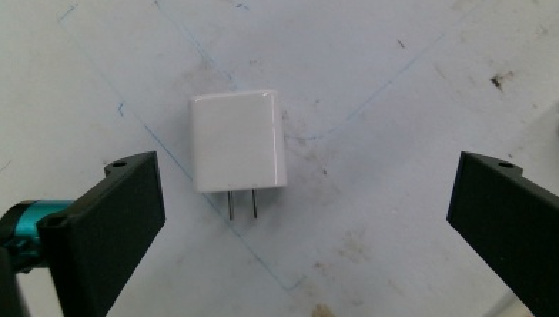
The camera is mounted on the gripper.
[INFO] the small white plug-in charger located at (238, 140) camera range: 15.0 centimetres.
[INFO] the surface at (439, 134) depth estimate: 17.5 centimetres.
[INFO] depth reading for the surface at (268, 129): 14.9 centimetres.
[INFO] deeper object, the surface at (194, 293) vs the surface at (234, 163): The surface at (194, 293).
